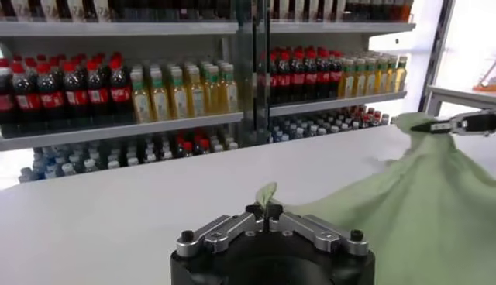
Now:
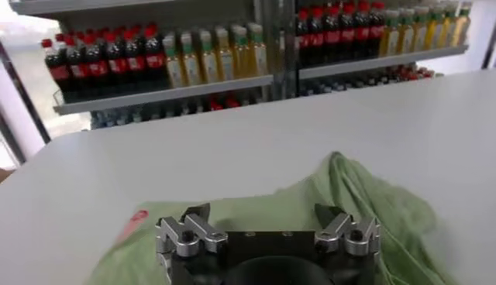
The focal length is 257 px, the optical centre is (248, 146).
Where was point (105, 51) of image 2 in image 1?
[63, 82]
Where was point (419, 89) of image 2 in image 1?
[390, 135]
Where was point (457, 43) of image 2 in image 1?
[398, 89]
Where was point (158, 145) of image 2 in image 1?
[145, 198]
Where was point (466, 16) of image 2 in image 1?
[403, 68]
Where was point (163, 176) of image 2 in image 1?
[161, 240]
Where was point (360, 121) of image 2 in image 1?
[350, 168]
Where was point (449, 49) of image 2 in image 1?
[392, 95]
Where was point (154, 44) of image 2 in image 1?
[120, 77]
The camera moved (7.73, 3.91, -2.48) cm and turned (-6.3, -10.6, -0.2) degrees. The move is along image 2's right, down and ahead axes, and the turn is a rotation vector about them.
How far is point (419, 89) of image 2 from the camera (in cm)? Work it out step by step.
In image 1: (390, 135)
Lens distortion: small
Without the rotation = (390, 135) rotated by (6.3, 10.6, 0.2) degrees = (462, 104)
Parallax in x = 462 − 419 = 43 px
Pixels from centre = 462 − 248 = 214 px
Depth = (focal length × move right − pixels from centre × move ahead) ÷ parallax = (257 × 7.73 − 214 × (-2.48)) ÷ 43 = (1986.61 − (-530.72)) ÷ 43 = 2517.33 ÷ 43 = 58.5 cm
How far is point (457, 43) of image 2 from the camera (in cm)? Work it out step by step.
In image 1: (398, 89)
Lens distortion: small
Without the rotation = (398, 89) rotated by (6.3, 10.6, 0.2) degrees = (478, 48)
Parallax in x = 478 − 457 = 21 px
Pixels from centre = 478 − 248 = 230 px
Depth = (focal length × move right − pixels from centre × move ahead) ÷ parallax = (257 × 7.73 − 230 × (-2.48)) ÷ 21 = (1986.61 − (-570.4)) ÷ 21 = 2557.01 ÷ 21 = 121.8 cm
